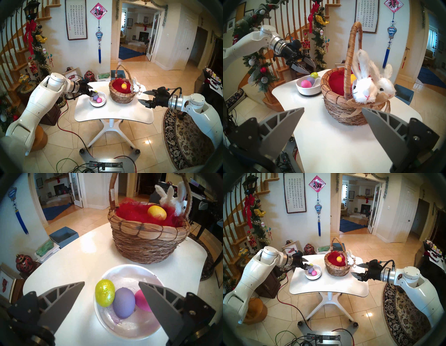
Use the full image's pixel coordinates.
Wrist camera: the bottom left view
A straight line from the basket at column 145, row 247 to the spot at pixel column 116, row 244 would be 9.1 centimeters long.
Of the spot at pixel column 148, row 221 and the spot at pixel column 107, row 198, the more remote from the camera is the spot at pixel column 107, row 198.
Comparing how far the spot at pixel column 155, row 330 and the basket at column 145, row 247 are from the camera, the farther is the basket at column 145, row 247.
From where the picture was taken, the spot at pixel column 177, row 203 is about 19.9 centimeters away.
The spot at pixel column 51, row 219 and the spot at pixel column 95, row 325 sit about 330.9 centimeters from each other.
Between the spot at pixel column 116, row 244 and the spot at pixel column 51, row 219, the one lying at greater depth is the spot at pixel column 51, row 219.
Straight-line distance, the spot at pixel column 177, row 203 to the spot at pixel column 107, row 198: 321.3 centimeters.
